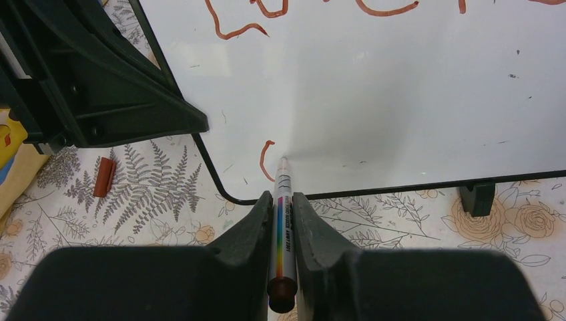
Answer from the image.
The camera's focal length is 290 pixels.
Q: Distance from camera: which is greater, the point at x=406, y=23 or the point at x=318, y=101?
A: Between the point at x=406, y=23 and the point at x=318, y=101, the more distant from the lens is the point at x=318, y=101.
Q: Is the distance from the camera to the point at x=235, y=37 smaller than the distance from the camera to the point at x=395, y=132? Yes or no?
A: Yes
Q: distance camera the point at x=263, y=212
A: Looking through the camera, the point at x=263, y=212 is about 4.4 inches away.
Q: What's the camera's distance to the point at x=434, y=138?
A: From the lens, the point at x=434, y=138 is about 7.7 inches away.
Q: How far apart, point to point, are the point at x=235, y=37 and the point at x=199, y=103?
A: The estimated distance from the point at x=199, y=103 to the point at x=235, y=37 is 2.0 inches.
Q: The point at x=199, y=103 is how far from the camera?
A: The point at x=199, y=103 is at a depth of 7.6 inches.
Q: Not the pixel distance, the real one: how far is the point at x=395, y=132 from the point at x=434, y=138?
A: In the real scene, the point at x=395, y=132 and the point at x=434, y=138 are separated by 1.1 inches, point to point.
